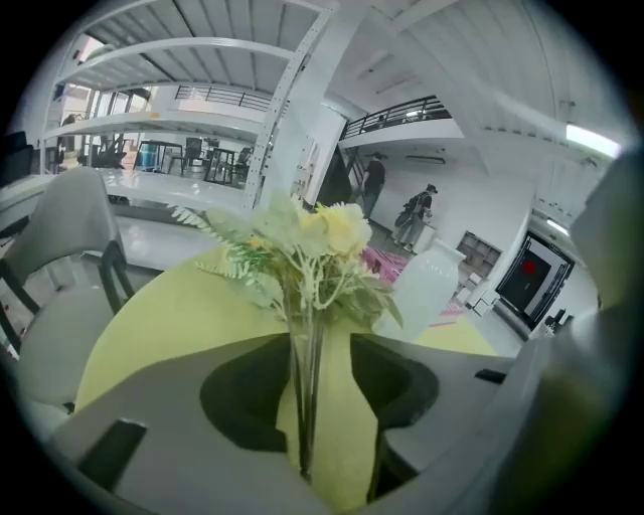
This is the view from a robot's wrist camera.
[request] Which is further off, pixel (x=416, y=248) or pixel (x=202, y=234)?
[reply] Pixel (x=416, y=248)
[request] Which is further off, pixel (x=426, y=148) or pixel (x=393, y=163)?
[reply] Pixel (x=393, y=163)
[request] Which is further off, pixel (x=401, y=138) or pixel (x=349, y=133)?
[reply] Pixel (x=349, y=133)
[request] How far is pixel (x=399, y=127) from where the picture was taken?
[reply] 9.1 ft
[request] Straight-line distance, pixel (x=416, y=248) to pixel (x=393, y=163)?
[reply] 10.1 ft
